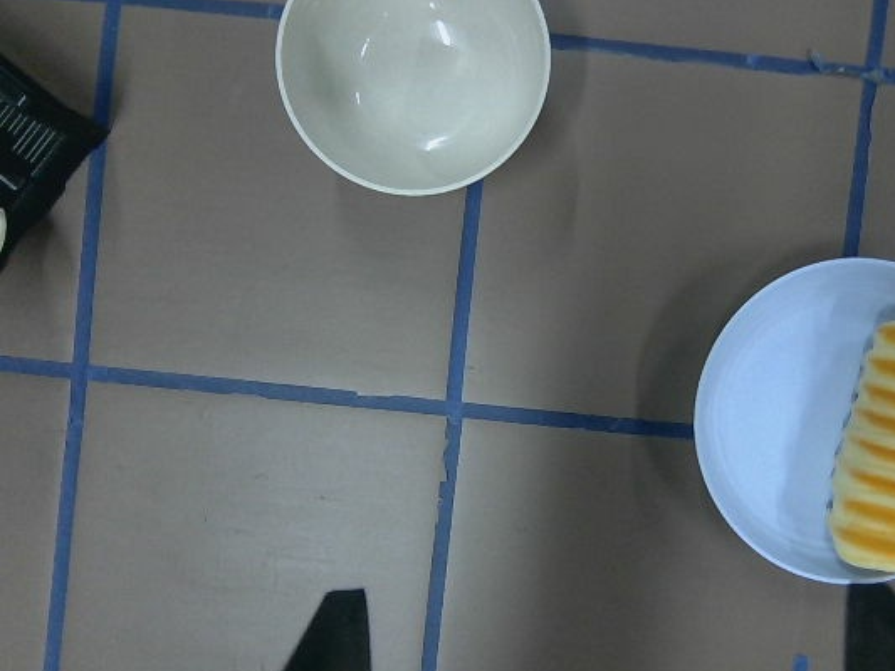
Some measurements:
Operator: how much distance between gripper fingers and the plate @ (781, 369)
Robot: 0.367 m
